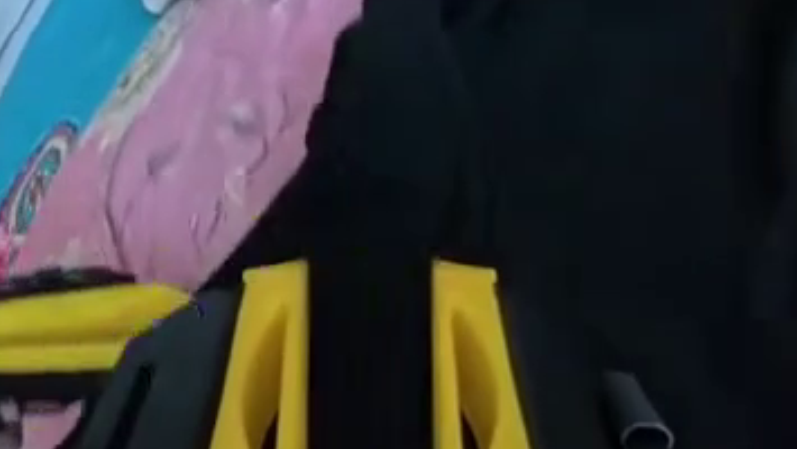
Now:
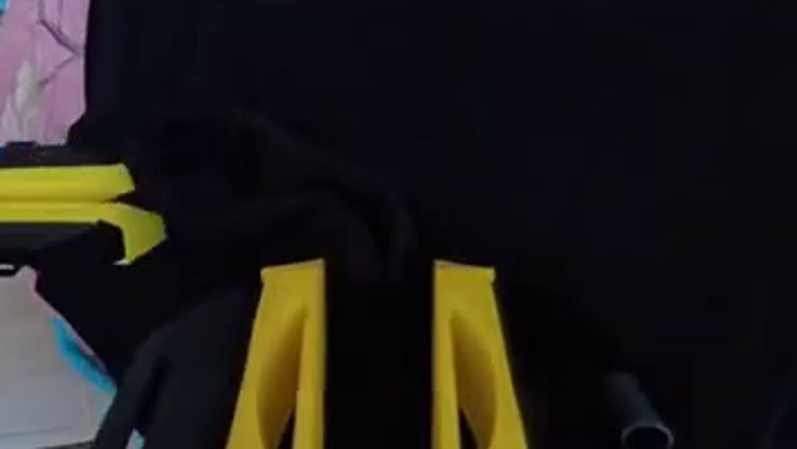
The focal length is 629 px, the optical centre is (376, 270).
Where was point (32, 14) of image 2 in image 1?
[101, 185]
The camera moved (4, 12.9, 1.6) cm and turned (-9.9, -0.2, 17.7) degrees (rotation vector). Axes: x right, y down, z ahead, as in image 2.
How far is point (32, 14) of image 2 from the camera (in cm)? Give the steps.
Match in image 1: (101, 185)
Lens distortion: too large to triangulate
Depth by eye ≈ 44.1 cm
